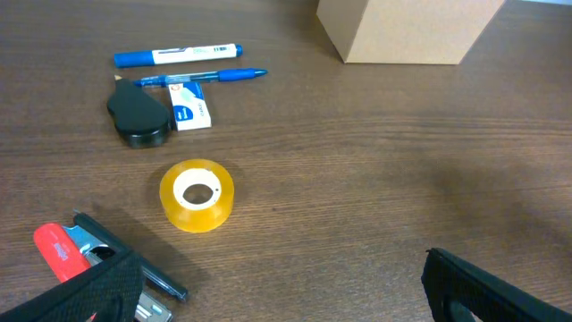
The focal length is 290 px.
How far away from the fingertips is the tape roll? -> 12.8 cm
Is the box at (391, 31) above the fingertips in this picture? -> Yes
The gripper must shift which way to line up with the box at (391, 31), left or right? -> Right
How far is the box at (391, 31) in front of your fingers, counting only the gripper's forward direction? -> 32.7 cm
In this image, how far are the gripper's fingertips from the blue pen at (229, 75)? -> 26.5 cm
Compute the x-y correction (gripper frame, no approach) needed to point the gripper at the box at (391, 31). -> Right by 13.2 cm / up by 5.9 cm
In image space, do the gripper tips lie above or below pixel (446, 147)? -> Below
